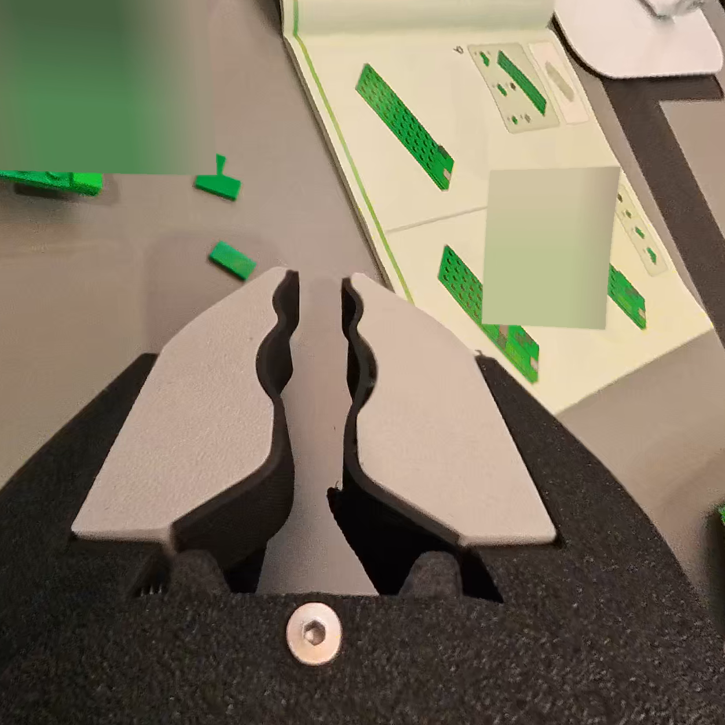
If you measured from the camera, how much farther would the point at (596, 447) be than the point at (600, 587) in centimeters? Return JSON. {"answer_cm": 15.7}
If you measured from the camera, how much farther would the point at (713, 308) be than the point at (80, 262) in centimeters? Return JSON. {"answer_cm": 13.8}
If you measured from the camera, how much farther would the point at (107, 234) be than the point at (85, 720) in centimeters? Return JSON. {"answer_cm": 10.2}
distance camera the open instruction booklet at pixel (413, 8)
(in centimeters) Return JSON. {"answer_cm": 21.6}
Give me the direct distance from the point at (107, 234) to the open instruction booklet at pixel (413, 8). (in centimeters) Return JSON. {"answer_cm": 18.7}
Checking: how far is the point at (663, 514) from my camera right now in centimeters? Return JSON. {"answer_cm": 23.0}
